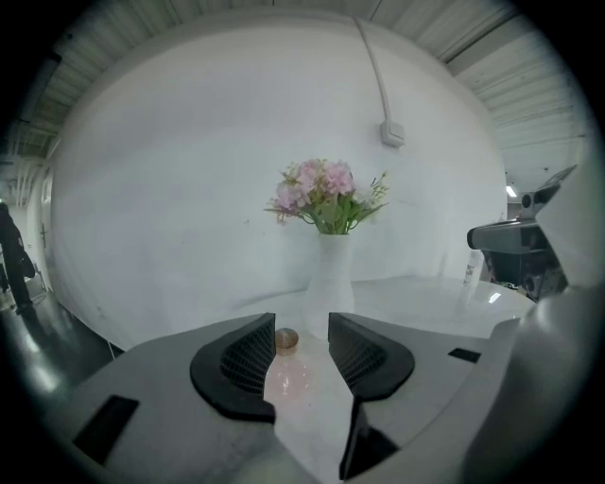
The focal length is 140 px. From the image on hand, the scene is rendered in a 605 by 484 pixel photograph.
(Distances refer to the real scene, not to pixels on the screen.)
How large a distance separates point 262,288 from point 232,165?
17.26 inches

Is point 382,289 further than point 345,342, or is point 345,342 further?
point 382,289

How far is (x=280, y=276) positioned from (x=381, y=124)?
2.328 ft

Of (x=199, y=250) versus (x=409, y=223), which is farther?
(x=409, y=223)

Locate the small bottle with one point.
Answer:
(285, 368)

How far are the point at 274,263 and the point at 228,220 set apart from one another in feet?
0.698

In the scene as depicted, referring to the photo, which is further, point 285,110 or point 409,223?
point 409,223

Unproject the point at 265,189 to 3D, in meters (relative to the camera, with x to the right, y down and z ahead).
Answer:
(-0.122, -0.170, 0.438)

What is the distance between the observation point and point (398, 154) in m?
0.463

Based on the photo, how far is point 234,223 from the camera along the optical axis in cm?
44.6

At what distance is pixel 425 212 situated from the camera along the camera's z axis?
52.0cm

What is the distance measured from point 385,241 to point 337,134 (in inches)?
17.18

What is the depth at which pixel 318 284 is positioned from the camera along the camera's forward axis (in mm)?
250

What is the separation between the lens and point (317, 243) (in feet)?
1.592

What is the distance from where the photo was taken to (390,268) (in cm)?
53.9

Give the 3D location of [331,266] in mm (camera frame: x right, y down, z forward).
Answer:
(48, 41, 237)

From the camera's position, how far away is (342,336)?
89 mm

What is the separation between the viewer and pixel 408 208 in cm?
50.6
